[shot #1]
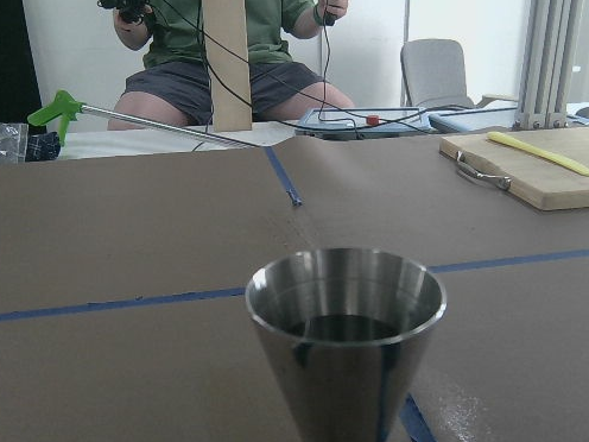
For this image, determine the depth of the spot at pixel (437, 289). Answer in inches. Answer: 5.2 in.
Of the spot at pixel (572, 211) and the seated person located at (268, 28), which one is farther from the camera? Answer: The seated person located at (268, 28), by depth.
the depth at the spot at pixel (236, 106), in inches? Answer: Looks like 51.6 in.
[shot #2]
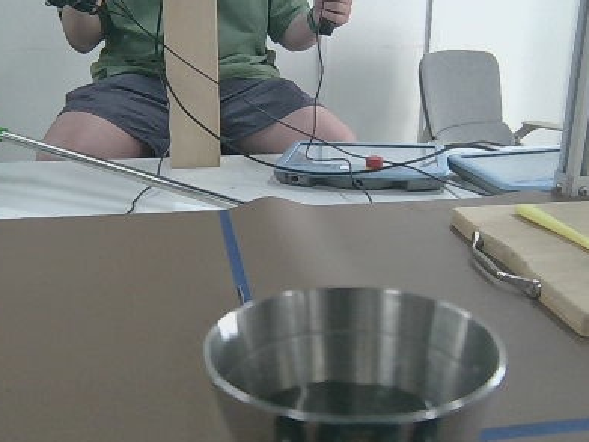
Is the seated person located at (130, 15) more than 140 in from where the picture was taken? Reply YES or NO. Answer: NO.
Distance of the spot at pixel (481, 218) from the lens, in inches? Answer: Around 25.2 in.
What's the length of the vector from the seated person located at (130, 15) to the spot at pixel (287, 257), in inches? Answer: Close to 47.2 in.
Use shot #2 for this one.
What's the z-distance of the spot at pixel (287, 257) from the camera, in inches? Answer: I'd estimate 23.3 in.
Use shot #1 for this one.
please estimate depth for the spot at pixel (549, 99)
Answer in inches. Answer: The depth is 30.2 in.
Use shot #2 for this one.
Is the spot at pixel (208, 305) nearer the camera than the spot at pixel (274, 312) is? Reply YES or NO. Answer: NO.
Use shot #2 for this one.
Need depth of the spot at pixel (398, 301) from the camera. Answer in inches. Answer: Roughly 9.3 in.
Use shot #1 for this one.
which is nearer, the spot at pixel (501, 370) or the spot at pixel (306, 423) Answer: Looks like the spot at pixel (306, 423).
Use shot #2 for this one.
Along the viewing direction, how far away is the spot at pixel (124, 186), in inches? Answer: Around 46.2 in.
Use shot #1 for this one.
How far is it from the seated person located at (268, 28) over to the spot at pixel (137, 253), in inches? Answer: Straight line: 55.5 in.
